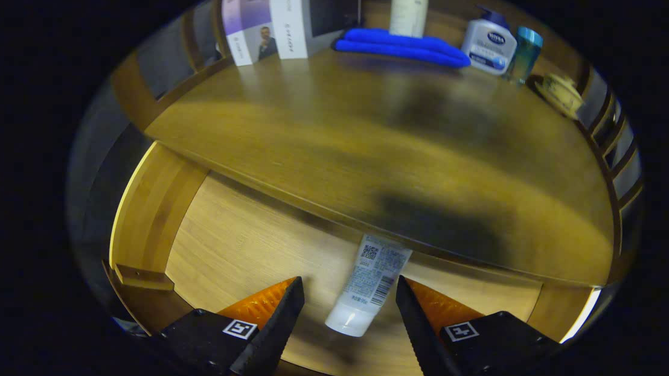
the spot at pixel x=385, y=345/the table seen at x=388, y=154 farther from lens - the spot at pixel x=385, y=345
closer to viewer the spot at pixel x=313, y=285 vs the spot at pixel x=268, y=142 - the spot at pixel x=268, y=142
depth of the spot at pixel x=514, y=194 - 2.6 inches
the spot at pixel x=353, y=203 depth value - 2.8 inches
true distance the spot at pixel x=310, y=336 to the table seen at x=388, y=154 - 7.5 inches
